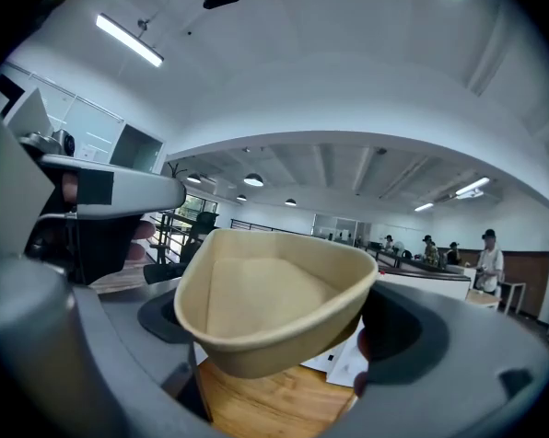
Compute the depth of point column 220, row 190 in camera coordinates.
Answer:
~233 inches
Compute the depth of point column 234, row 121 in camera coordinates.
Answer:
~69 inches
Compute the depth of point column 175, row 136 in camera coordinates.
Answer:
~98 inches
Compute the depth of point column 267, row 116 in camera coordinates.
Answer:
~59 inches
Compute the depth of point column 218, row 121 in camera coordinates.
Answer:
~75 inches
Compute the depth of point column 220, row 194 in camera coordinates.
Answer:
~236 inches
